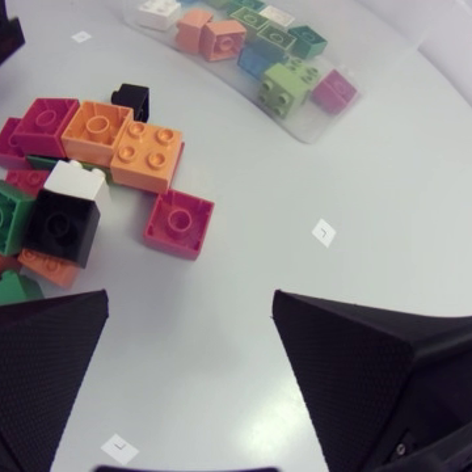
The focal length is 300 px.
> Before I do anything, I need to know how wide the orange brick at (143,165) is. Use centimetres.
3.1
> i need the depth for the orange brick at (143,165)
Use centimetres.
14.8
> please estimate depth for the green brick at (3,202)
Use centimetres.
13.6
